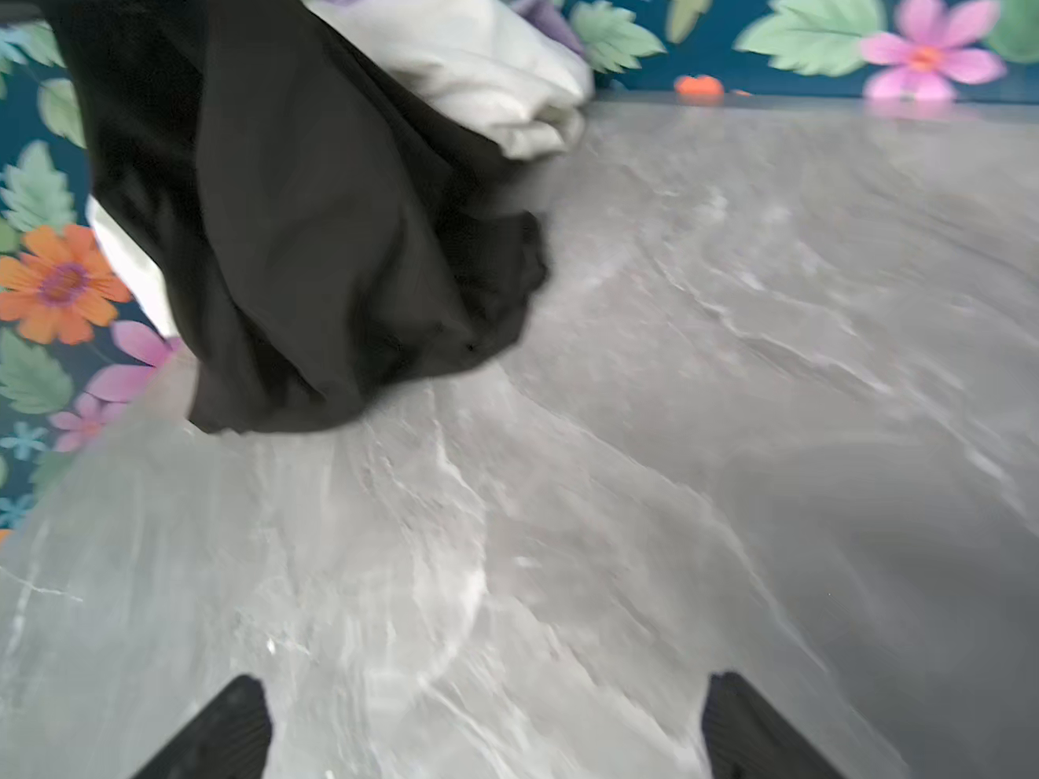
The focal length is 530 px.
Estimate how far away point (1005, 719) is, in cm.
15.2
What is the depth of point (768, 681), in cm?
17.9
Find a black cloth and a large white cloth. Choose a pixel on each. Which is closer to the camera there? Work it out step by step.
Black cloth: at (292, 185), depth ≈ 22.6 cm
Large white cloth: at (449, 42), depth ≈ 32.0 cm
Depths: 22.6 < 32.0
Answer: black cloth
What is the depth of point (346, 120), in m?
0.226
